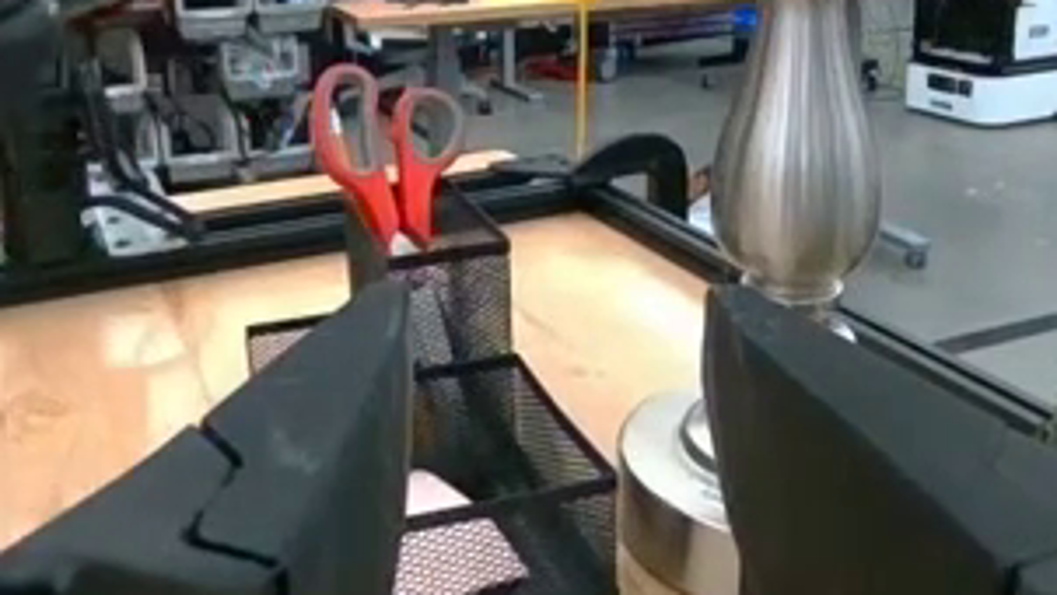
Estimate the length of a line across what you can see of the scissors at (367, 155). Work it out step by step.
Actual size ~ 6.2 cm
Edges: (311, 139), (439, 176)
Size in pixels = sqrt((439 - 311)**2 + (176 - 139)**2) = 133 px
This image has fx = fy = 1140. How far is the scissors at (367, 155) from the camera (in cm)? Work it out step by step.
Distance = focal length * actual size / size in pixels = 1140 * 6.2 / 133 = 53.1 cm
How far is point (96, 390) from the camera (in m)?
0.573
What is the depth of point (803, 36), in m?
0.378
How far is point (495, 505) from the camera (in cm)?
37.2
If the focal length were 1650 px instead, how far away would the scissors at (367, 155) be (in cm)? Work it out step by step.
Distance = focal length * actual size / size in pixels = 1650 * 6.2 / 133 = 76.9 cm
